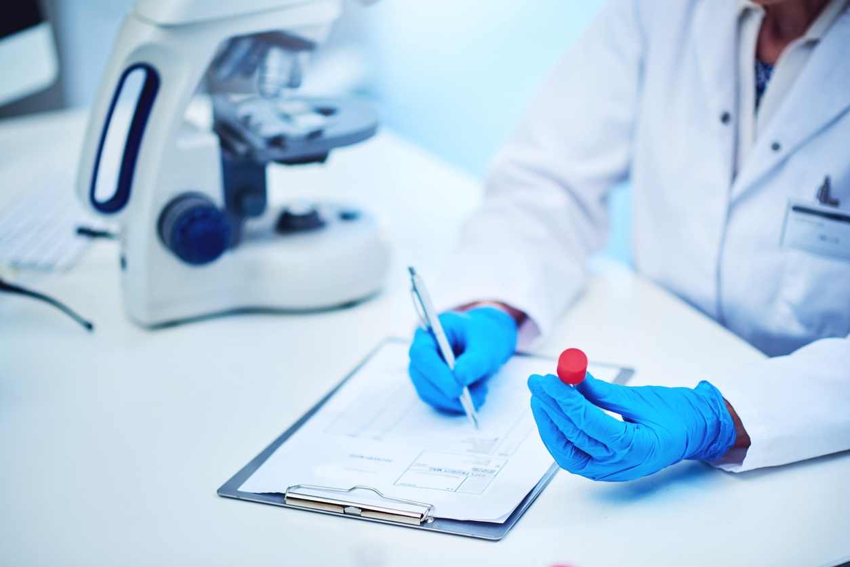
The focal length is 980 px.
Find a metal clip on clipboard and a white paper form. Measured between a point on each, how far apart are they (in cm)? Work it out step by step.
Metal clip on clipboard: pixel (357, 507), depth ≈ 71.9 cm
White paper form: pixel (420, 441), depth ≈ 80.6 cm
Difference in the image plane ≈ 5.7 cm
Depth difference = 80.6 - 71.9 = 8.7 cm
Distance = √(difference in the image plane² + depth difference²) = √(5.7² + 8.7²) = 10.4 cm
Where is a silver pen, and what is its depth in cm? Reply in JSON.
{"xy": [439, 337], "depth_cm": 83.6}
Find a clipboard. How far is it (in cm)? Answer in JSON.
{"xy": [391, 505], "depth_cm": 72.1}
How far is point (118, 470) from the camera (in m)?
0.782
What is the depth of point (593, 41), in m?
1.123
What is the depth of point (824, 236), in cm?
95.7
